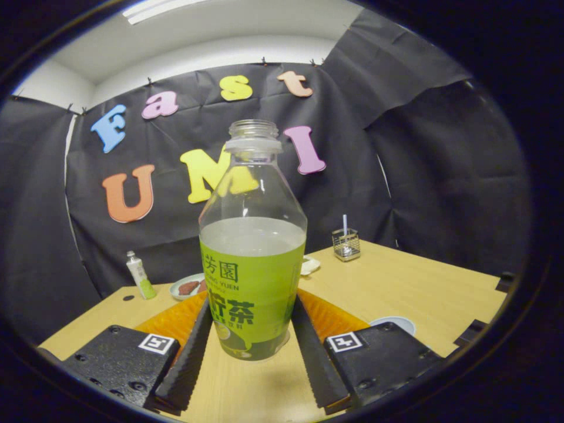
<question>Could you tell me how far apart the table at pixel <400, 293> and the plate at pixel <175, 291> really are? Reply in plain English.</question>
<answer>Looks like 0.662 m.</answer>
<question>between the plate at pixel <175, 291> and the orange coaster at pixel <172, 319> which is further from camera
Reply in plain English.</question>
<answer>The plate.</answer>
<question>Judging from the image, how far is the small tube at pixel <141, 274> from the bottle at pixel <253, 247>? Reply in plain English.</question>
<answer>0.637 m</answer>
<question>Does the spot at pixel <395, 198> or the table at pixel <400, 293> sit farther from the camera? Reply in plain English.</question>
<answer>The spot at pixel <395, 198> is farther.</answer>
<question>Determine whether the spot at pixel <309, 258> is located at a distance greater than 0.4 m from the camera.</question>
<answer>yes</answer>
